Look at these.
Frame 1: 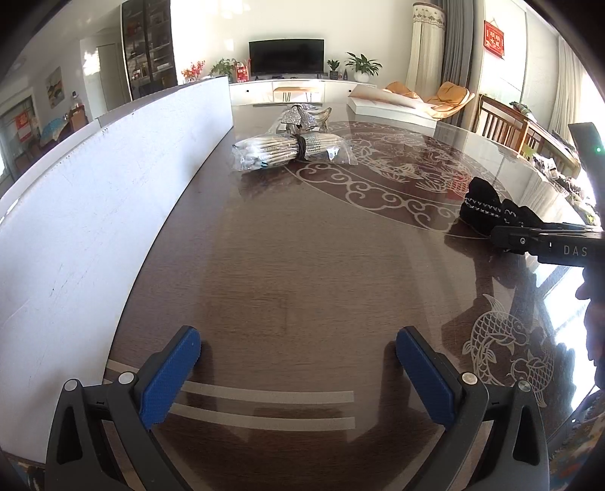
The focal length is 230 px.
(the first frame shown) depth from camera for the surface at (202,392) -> 94 millimeters
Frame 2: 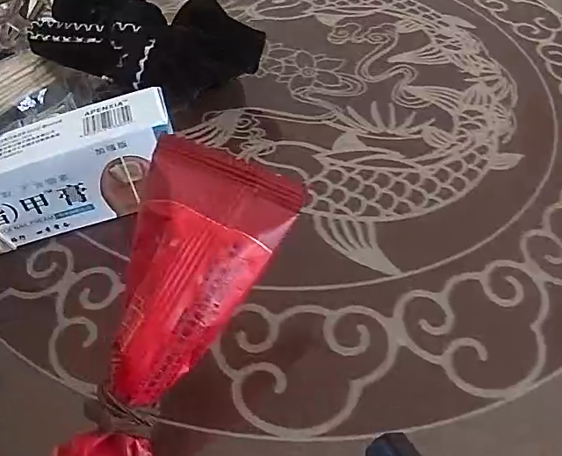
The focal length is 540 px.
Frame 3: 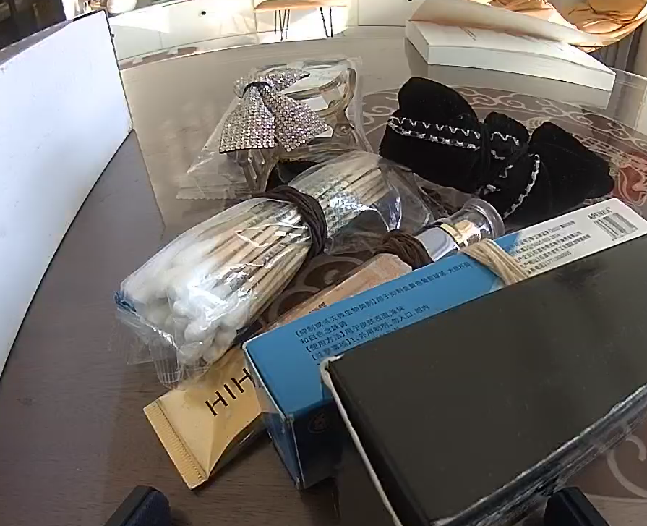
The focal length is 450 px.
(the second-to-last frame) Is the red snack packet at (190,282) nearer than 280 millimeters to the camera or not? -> yes
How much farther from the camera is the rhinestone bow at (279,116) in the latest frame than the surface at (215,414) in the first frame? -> 89 millimeters
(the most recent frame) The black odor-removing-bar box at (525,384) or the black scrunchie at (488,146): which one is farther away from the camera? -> the black scrunchie
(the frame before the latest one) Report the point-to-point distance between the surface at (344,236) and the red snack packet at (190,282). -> 77 millimeters
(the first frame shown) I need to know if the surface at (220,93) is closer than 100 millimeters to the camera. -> no
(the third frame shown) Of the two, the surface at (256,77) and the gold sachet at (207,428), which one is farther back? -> the surface at (256,77)
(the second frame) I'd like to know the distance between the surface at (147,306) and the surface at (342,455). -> 71 millimeters
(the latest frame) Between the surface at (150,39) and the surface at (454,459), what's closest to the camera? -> the surface at (454,459)
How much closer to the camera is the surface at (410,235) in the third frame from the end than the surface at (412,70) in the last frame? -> 211 millimeters
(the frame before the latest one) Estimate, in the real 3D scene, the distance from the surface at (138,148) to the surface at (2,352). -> 87 millimeters
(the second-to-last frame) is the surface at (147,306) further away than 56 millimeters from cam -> yes
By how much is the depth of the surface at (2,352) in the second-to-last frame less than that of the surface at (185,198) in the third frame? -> 55 millimeters
